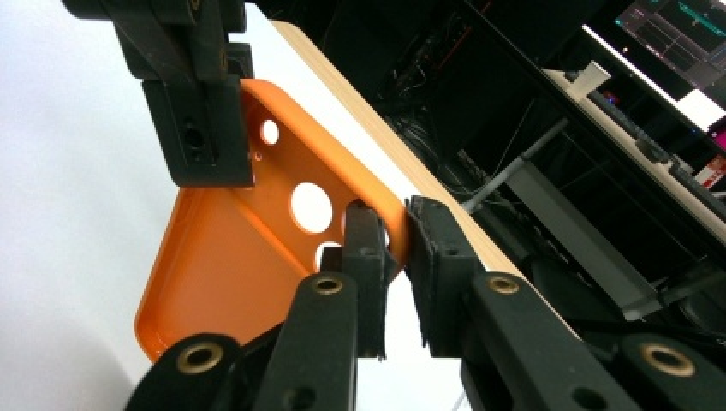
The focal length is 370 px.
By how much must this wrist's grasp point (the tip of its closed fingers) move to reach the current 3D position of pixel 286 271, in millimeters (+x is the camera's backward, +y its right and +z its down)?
(-6, -33, 15)

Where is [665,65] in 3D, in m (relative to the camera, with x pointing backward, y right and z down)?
(-1.257, 1.032, -0.472)

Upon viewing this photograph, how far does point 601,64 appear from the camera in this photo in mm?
1372

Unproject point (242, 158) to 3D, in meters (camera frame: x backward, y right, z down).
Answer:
(-0.109, -0.035, -0.014)

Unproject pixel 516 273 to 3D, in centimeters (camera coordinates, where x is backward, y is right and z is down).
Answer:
(-52.2, 21.6, 9.7)

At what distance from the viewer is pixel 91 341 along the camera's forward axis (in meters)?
0.200

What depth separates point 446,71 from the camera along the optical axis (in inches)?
77.82

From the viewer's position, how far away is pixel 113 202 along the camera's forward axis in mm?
255

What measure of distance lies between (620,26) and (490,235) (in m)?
0.976

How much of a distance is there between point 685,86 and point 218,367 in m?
1.673

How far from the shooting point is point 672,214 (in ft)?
2.919

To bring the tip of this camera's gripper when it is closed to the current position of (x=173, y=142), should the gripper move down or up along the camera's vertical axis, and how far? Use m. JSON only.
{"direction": "up", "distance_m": 0.023}

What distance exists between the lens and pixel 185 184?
11.2 centimetres

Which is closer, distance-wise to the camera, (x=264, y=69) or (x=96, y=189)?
(x=96, y=189)

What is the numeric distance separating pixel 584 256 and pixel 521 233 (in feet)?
1.344

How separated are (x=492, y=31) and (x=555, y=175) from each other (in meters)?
1.063

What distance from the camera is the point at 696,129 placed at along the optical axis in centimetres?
124.9

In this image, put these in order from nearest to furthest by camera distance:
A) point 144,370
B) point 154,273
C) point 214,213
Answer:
1. point 214,213
2. point 154,273
3. point 144,370

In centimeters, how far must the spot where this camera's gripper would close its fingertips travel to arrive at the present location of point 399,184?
35.3

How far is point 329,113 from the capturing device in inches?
18.80

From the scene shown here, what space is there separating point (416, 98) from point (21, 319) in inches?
80.75

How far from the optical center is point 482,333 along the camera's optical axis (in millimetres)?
63

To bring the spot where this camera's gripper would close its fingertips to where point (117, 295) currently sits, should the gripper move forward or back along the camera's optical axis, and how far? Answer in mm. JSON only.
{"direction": "forward", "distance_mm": 108}

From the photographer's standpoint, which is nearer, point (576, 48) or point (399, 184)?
point (399, 184)

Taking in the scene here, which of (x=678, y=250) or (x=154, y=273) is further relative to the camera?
(x=678, y=250)

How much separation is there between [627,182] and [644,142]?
0.596 m

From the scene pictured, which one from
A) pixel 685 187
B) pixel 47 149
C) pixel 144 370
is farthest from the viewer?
pixel 685 187
